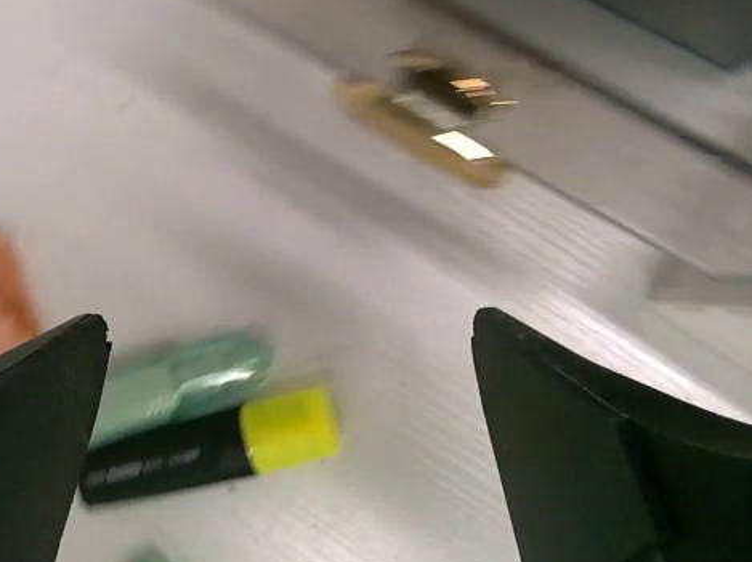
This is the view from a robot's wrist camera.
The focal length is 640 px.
fingertips → the marker @ (x=270, y=434) (centimetres)	10
